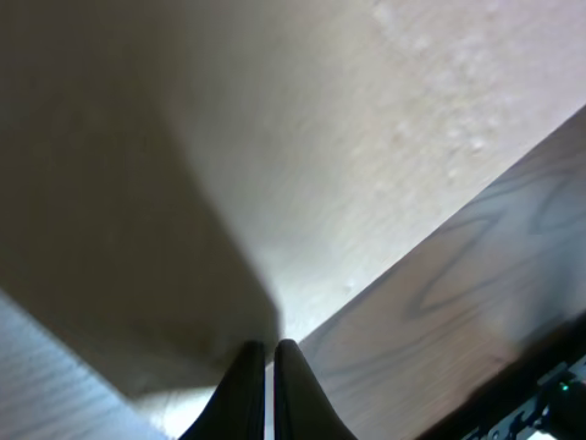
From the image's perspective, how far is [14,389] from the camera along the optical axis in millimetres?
169

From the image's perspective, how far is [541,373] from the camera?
1.386 ft

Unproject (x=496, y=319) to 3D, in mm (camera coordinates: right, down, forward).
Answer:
(185, 91, 373)

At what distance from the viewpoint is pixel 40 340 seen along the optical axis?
0.168m

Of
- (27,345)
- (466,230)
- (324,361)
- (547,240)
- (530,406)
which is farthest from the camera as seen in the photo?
(530,406)

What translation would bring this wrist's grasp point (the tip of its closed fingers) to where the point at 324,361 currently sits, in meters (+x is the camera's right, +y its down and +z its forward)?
(0.028, 0.062, 0.176)

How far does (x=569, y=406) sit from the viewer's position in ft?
1.324

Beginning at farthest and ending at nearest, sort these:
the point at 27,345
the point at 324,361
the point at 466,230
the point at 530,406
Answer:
1. the point at 530,406
2. the point at 466,230
3. the point at 324,361
4. the point at 27,345

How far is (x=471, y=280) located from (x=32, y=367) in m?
0.307

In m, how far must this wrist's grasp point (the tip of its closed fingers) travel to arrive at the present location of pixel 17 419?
0.157

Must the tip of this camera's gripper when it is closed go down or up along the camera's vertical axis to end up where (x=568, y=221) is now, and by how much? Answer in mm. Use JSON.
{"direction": "up", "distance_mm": 32}

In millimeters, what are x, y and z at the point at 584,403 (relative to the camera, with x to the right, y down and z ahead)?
(278, 176, 397)

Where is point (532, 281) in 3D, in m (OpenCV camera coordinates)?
(0.223, 0.058, 0.383)

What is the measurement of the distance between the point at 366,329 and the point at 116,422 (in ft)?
0.552

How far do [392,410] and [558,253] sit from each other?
0.712 ft

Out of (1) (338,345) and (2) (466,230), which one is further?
(2) (466,230)

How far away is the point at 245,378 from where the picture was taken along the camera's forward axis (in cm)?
7.2

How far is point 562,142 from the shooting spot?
1.076 feet

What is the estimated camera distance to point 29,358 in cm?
16.8

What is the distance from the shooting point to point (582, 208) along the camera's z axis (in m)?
0.384

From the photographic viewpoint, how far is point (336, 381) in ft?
0.934

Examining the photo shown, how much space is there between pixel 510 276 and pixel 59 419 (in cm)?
35.5

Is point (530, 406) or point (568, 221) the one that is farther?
point (530, 406)

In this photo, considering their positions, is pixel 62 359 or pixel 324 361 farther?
pixel 324 361

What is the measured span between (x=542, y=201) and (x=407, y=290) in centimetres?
15.3

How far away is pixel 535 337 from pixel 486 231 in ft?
0.629

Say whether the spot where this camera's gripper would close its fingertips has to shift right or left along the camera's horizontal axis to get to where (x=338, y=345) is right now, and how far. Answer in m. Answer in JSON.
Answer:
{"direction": "right", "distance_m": 0.038}
